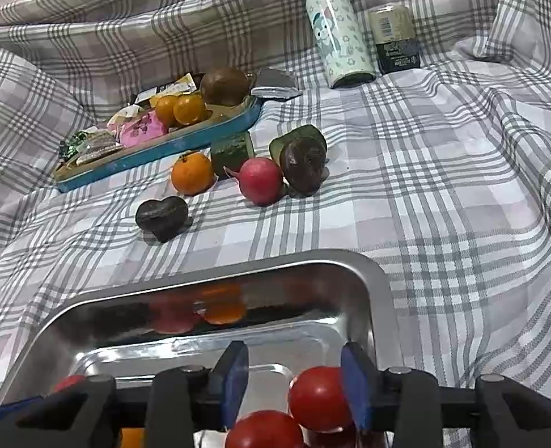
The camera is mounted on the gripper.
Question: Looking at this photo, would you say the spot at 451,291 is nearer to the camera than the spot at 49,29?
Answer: yes

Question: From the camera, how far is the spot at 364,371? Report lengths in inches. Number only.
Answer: 4.1

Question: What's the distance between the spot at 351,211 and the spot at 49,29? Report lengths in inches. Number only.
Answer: 23.9

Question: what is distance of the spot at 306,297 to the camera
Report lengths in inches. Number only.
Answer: 9.7

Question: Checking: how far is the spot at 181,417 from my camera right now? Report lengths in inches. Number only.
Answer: 2.8

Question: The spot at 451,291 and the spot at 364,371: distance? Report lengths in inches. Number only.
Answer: 5.3

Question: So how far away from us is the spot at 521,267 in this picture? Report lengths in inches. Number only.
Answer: 8.3

